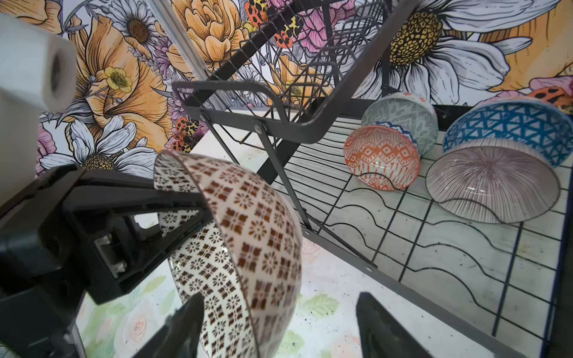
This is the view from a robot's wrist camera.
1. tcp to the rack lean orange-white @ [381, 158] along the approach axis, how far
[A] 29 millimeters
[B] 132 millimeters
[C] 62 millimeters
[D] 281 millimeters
D
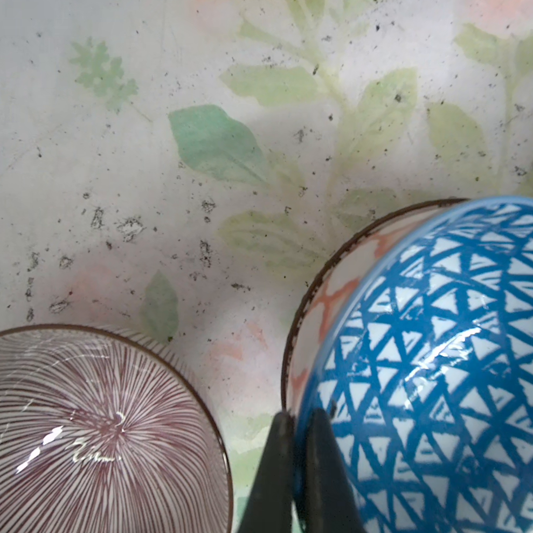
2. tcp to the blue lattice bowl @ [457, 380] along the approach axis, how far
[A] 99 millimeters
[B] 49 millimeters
B
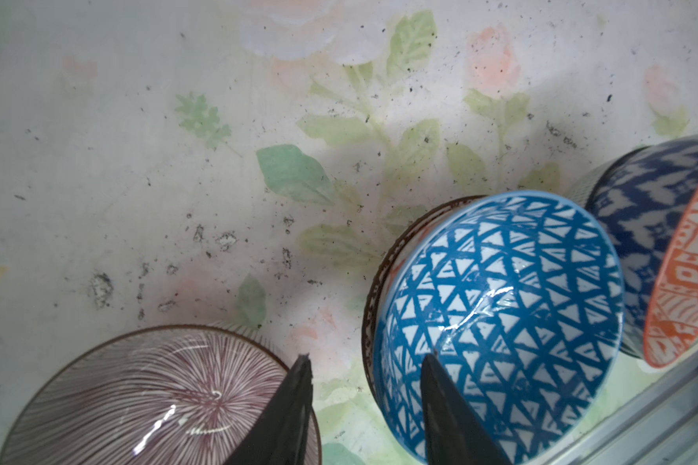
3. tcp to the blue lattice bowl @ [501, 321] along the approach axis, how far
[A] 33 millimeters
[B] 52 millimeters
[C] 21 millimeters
B
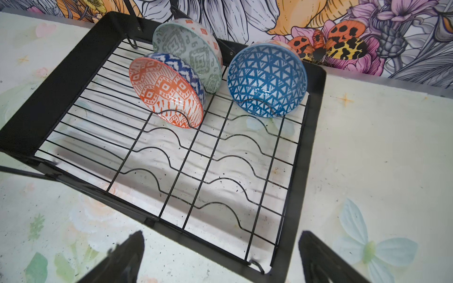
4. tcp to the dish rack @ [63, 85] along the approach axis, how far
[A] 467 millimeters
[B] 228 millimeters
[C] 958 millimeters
B
